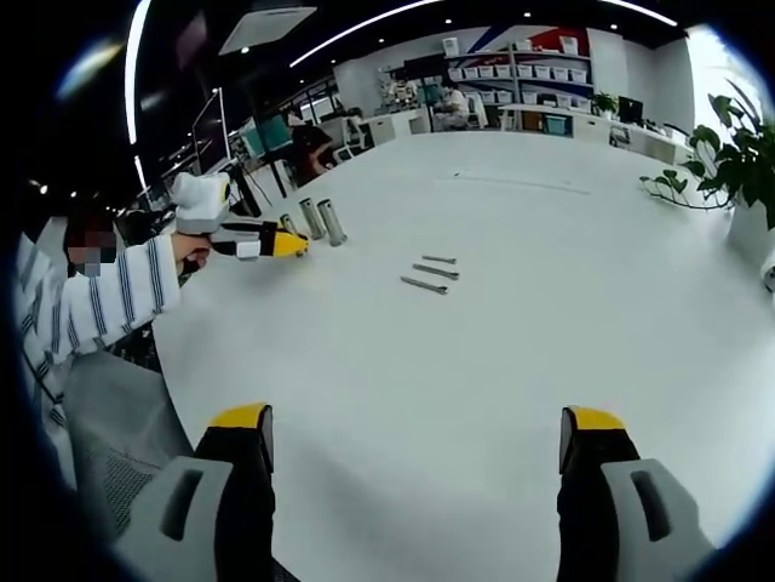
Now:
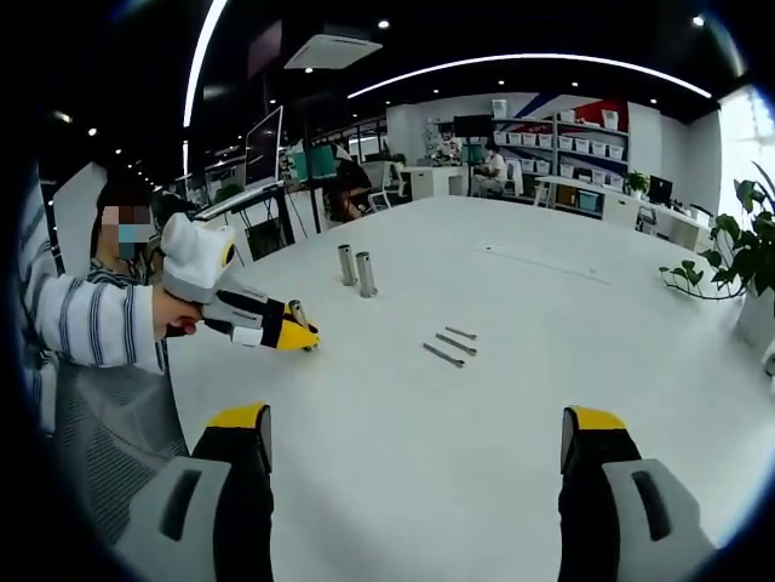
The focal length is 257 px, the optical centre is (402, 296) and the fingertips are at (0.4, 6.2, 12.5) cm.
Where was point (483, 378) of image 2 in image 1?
[467, 303]
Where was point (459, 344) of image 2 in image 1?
[439, 271]
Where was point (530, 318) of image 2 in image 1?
[511, 234]
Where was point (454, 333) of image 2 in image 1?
[433, 260]
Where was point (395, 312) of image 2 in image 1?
[367, 252]
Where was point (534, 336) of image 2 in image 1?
[517, 251]
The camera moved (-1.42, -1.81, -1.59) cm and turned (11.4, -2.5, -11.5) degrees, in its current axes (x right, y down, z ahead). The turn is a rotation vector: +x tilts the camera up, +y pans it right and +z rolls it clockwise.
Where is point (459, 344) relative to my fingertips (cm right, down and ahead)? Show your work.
In image 1: (439, 271)
Lens distortion: too large to triangulate
Depth ≈ 26.5 cm
Right of the camera ≈ 6.0 cm
Down from the camera ≈ 5.1 cm
From the fingertips = (right, down, depth) - fingertips = (6.0, 5.1, 26.5) - (0.4, 6.2, 12.5) = (5.6, -1.1, 14.0) cm
Between the fingers? no
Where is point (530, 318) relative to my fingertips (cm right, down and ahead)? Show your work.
In image 1: (511, 234)
Lens distortion: too large to triangulate
Depth ≈ 29.4 cm
Right of the camera ≈ 16.1 cm
Down from the camera ≈ 2.7 cm
From the fingertips = (right, down, depth) - fingertips = (16.1, 2.7, 29.4) - (0.4, 6.2, 12.5) = (15.7, -3.5, 16.9) cm
Between the fingers? no
